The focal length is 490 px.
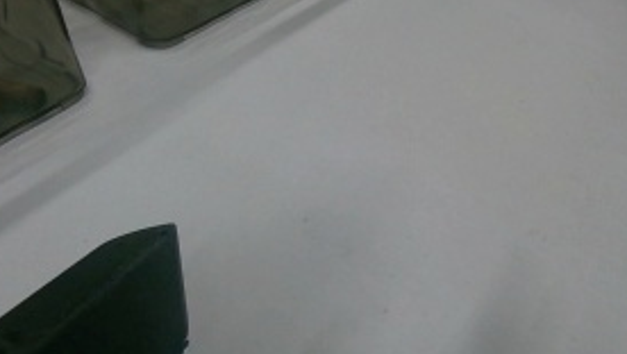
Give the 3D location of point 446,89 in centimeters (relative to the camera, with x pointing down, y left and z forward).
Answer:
(-3.8, -5.9, 21.3)

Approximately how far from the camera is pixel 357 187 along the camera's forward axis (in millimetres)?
171

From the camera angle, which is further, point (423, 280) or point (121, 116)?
point (121, 116)

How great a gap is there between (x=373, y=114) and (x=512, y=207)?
66 millimetres

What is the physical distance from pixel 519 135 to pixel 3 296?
0.18 metres

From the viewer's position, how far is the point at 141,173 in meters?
0.17

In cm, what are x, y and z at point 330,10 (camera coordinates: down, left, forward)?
(-8.2, -0.9, 24.9)

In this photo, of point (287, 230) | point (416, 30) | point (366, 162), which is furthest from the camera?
point (416, 30)

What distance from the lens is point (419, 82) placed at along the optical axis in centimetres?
21.4

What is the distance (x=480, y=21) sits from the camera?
9.99 inches

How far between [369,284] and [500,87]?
0.403 ft

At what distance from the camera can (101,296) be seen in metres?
0.07

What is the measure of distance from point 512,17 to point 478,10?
0.062 ft

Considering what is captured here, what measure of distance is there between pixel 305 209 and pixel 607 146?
0.13 meters

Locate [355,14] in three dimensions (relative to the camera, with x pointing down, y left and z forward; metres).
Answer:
(-0.080, -0.022, 0.248)

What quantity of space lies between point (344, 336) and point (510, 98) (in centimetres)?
13.6

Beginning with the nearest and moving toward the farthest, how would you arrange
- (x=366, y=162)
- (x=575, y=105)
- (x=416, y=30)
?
(x=366, y=162)
(x=575, y=105)
(x=416, y=30)

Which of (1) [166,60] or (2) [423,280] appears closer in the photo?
(2) [423,280]

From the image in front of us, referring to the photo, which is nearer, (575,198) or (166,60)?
(575,198)

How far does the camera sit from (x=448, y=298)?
0.14 m

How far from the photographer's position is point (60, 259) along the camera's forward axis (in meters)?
0.15

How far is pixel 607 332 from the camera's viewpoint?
0.449 ft

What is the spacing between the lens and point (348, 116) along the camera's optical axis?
19.6 centimetres
